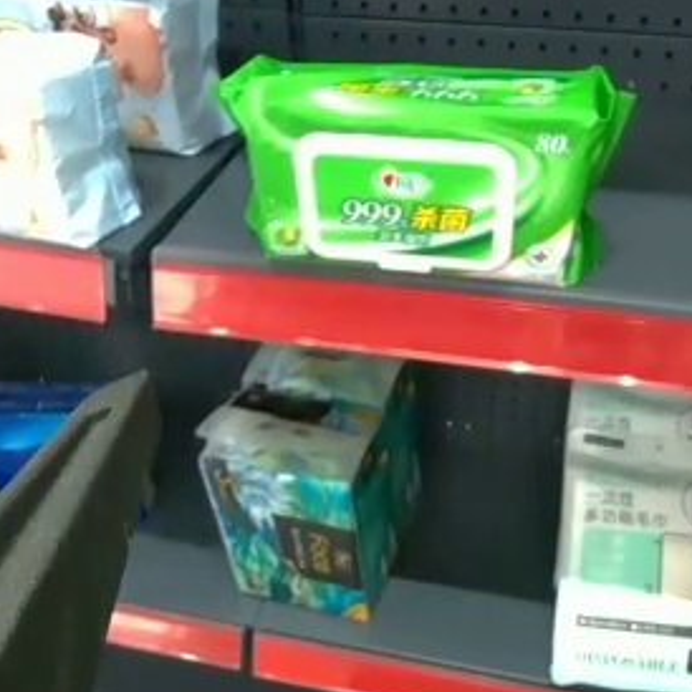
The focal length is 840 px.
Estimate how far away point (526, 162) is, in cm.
41.3
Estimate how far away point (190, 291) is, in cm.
48.7
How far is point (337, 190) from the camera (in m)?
0.432
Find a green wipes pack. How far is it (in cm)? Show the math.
Position in the image: (430, 165)
Opposite edges: (250, 163), (599, 176)
Span in pixels = √((599 − 250)² + (176 − 163)²) = 349 px
Actual span ≈ 17.9 cm
Distance = focal length × actual span / span in pixels = 840 × 17.9 / 349 = 43.1 cm
